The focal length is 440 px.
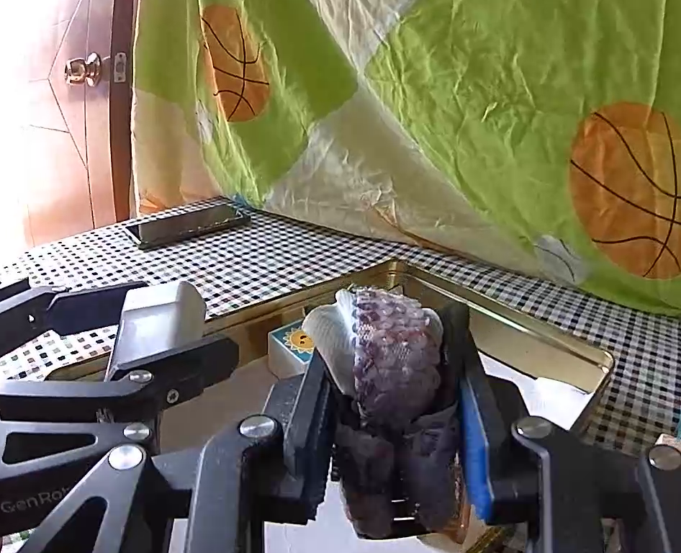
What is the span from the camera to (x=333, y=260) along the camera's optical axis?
48.2cm

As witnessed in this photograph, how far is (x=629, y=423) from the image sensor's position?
247 mm

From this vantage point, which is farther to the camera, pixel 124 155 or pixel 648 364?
pixel 124 155

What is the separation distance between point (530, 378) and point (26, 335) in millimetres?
302

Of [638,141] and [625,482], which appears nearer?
[625,482]

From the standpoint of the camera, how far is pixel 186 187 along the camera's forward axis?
0.70 m

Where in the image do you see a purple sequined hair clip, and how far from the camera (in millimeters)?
[397, 381], 92 millimeters

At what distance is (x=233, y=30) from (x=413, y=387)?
56.3 centimetres

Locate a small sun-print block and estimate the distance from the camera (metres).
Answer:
(291,345), 0.268 metres

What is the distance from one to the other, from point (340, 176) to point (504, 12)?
0.27 m

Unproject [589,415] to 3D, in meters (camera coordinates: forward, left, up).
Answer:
(0.215, -0.138, -0.084)

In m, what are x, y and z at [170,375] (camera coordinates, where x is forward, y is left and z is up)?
(0.136, 0.056, -0.033)

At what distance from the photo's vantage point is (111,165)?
71.4cm

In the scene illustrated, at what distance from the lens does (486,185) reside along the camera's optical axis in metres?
0.42

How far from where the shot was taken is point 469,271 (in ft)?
1.50

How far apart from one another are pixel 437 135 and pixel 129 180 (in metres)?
0.57

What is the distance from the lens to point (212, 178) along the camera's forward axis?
640 mm

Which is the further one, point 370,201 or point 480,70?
point 370,201

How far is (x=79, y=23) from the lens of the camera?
665mm
